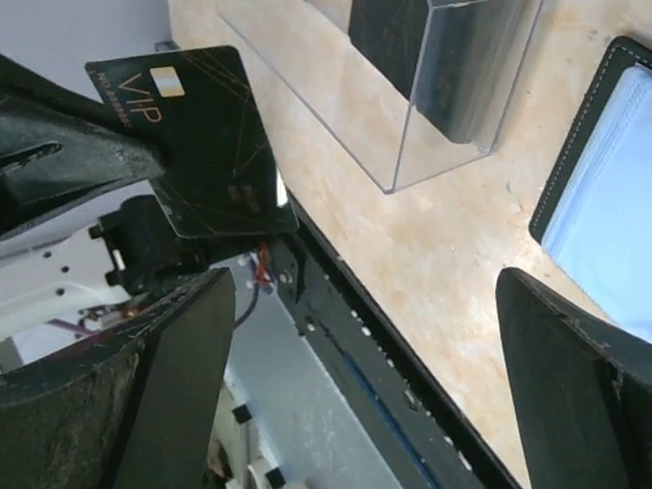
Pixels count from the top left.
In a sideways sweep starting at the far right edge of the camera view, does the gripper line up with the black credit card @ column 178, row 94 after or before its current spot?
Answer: after
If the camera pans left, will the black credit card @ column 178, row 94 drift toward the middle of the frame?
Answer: yes
